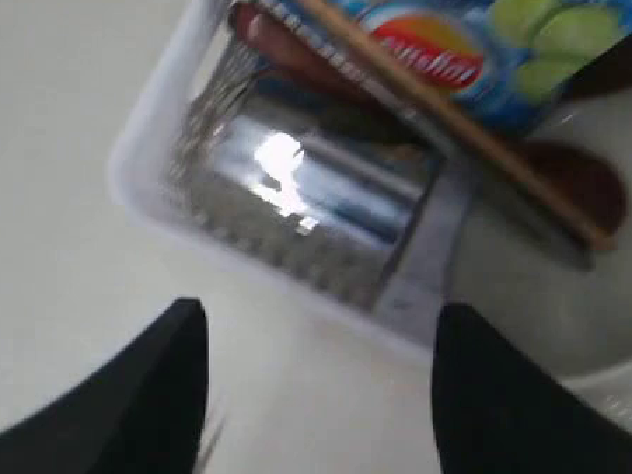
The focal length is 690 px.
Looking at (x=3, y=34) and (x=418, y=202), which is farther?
(x=3, y=34)

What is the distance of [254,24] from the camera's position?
24.4 cm

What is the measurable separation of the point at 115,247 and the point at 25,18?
0.113 metres

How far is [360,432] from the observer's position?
0.296m

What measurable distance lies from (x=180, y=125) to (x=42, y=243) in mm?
99

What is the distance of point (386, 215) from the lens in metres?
0.245

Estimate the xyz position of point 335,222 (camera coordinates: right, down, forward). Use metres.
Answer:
(0.007, -0.005, 0.245)

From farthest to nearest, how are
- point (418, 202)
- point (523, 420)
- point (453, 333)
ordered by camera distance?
point (418, 202) → point (453, 333) → point (523, 420)

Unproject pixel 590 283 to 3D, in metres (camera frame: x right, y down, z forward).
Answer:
(0.113, 0.019, 0.290)

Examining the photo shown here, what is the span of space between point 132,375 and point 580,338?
9.35 inches

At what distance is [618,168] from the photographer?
0.928 feet

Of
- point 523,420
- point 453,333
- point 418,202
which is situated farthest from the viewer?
point 418,202

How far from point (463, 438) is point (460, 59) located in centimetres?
15.8

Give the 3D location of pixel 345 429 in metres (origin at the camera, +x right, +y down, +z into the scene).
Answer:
(0.012, 0.080, 0.296)

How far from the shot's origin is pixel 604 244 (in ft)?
0.892

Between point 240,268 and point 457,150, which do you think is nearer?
point 457,150

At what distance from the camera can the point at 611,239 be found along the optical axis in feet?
0.936

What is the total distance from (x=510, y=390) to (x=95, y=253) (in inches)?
9.50

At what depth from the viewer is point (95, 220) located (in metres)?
0.301

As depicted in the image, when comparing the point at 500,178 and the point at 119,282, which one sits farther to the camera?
the point at 119,282

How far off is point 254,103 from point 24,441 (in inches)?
7.05

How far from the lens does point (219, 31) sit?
259 mm

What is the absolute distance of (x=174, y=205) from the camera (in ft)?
0.826
